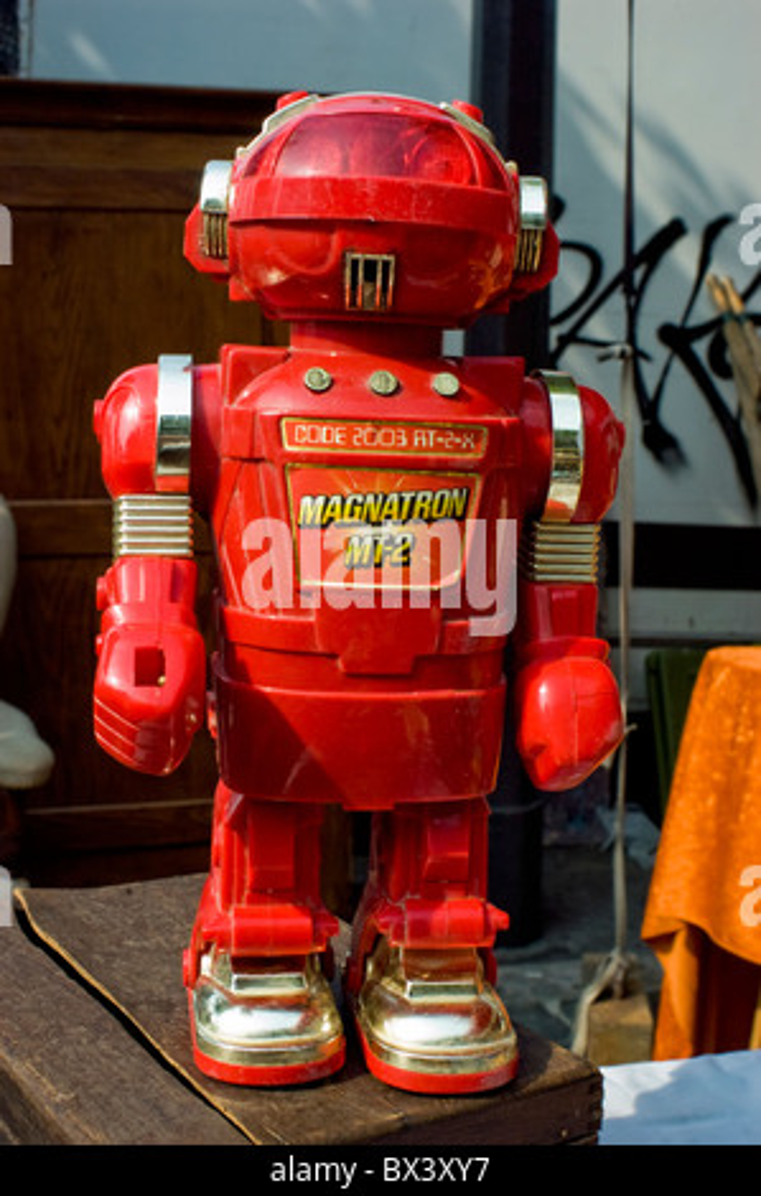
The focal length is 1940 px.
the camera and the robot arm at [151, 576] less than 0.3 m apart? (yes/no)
no
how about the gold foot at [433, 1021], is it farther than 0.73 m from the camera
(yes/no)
no
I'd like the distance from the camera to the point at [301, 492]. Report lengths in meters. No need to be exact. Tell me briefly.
Maybe 0.58 m.
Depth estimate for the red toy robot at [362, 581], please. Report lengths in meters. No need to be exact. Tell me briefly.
The depth is 0.57 m.
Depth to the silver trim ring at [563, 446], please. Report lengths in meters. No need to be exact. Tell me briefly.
Close to 0.60 m.
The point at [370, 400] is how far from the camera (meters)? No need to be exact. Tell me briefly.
Roughly 0.58 m from the viewpoint.
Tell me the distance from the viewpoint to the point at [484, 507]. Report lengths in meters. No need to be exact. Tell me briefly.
That's 0.59 m.
